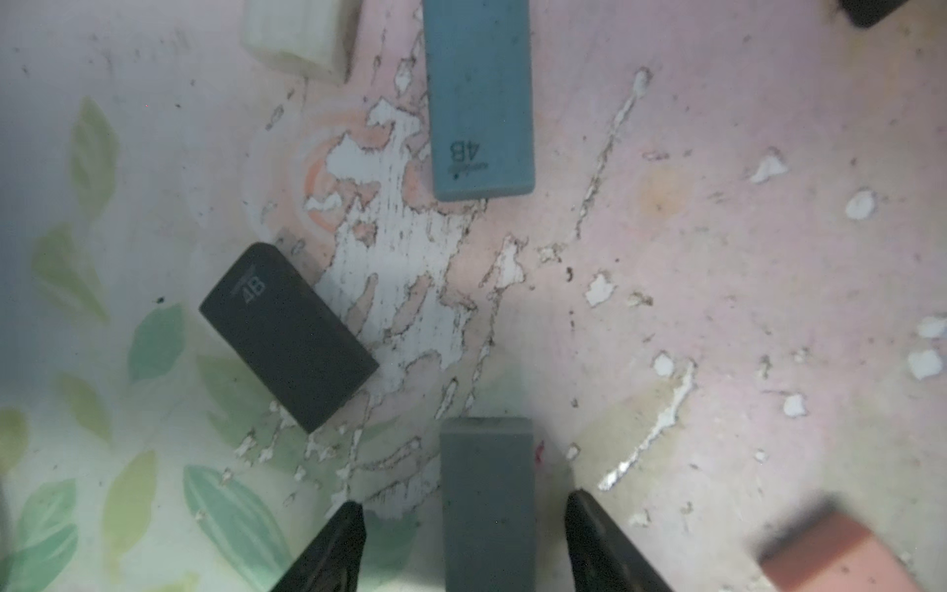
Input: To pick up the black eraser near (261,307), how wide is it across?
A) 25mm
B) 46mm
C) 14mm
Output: A
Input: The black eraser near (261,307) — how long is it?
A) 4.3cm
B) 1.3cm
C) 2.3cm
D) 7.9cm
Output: A
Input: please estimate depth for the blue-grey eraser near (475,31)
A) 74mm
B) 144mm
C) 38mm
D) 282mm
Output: A
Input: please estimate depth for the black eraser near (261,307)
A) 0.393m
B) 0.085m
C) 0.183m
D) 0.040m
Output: B
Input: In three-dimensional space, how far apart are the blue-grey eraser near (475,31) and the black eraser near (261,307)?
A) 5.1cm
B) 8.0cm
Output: B
